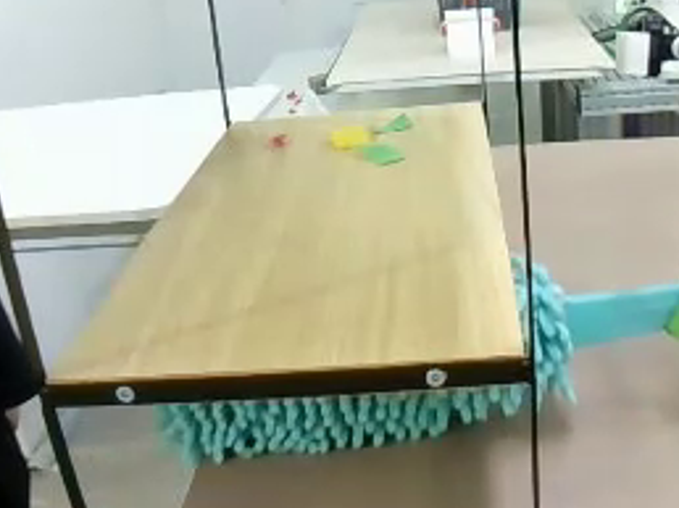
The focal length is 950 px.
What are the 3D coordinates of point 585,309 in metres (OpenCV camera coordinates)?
(0.152, 0.034, 0.575)

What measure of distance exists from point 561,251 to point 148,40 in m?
2.797

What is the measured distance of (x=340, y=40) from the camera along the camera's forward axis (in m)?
3.607

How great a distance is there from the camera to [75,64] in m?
2.703

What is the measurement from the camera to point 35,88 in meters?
2.418

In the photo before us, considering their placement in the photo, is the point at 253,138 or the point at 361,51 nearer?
the point at 253,138

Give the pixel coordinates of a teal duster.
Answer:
[364,409]

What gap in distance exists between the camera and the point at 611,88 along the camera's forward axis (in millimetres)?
2109

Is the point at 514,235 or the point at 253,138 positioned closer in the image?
the point at 253,138

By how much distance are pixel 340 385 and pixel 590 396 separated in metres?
0.301

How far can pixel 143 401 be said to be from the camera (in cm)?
38.2

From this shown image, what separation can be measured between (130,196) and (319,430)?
24.82 inches

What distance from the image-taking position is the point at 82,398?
0.385 meters

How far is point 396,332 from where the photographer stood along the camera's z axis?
1.283 ft

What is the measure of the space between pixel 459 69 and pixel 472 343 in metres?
1.604

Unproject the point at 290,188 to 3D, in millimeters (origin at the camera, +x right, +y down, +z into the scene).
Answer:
(-30, -40, 575)

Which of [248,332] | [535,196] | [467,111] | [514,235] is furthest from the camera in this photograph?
[535,196]

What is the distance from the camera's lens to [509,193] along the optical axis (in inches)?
38.78
